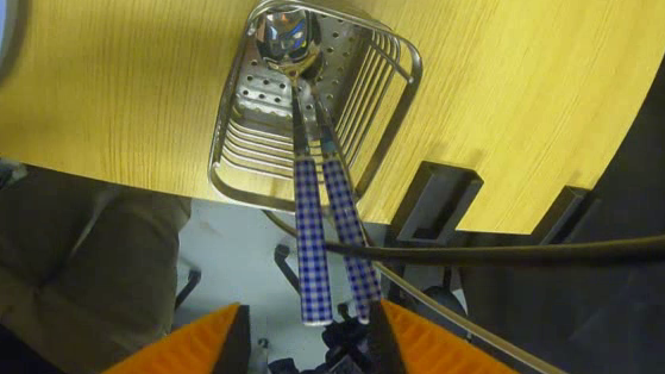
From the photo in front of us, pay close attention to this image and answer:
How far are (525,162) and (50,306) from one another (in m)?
0.527

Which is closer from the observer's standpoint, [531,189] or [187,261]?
[531,189]

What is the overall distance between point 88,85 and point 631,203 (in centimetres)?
62.5

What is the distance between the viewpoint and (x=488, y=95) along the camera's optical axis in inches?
11.01

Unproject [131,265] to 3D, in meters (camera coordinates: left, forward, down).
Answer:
(0.279, 0.486, 0.130)

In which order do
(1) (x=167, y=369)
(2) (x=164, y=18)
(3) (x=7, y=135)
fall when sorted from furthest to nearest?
1. (3) (x=7, y=135)
2. (2) (x=164, y=18)
3. (1) (x=167, y=369)

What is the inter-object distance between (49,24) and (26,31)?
0.023 meters

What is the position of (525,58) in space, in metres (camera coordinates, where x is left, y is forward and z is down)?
(-0.151, 0.261, -0.110)

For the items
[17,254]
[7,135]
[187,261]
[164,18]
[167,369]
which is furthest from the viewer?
[187,261]

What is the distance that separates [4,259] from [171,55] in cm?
38.2

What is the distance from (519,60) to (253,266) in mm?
1155

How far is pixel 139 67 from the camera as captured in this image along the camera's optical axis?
0.233 meters

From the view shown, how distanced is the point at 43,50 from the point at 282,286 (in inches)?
48.47

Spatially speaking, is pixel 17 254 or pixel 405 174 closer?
pixel 405 174

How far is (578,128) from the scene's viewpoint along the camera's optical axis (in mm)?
311

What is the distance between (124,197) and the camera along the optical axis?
60.6 centimetres

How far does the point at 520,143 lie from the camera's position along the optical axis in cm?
31.5

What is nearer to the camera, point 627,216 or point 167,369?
point 167,369

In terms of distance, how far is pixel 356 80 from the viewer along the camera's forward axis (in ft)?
0.835

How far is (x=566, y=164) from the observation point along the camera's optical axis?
1.113 feet

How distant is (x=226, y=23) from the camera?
8.76 inches

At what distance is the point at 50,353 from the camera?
0.916ft

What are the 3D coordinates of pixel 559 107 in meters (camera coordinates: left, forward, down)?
(-0.200, 0.294, -0.075)
